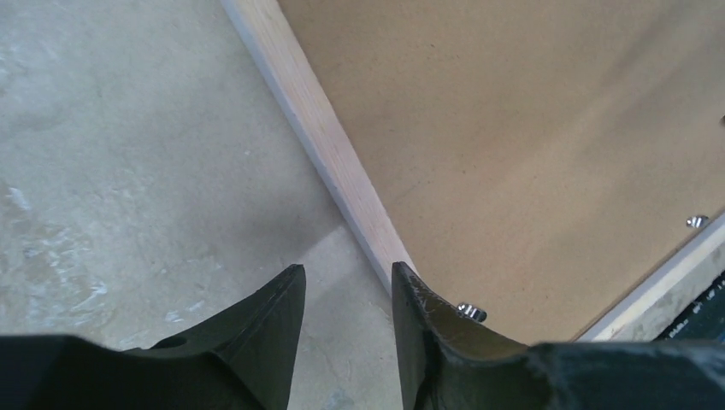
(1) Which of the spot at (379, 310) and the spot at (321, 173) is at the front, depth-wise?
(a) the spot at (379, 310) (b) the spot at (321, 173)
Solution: (b)
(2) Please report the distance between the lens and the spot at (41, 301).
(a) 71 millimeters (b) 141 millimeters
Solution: (b)
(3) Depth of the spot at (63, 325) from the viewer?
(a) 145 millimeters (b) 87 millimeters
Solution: (a)
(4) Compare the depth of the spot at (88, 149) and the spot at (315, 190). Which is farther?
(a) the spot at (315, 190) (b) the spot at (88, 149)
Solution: (a)
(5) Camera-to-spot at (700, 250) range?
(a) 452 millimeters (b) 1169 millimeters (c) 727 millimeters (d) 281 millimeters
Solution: (d)
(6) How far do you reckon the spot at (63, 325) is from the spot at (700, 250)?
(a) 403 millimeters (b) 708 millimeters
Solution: (a)
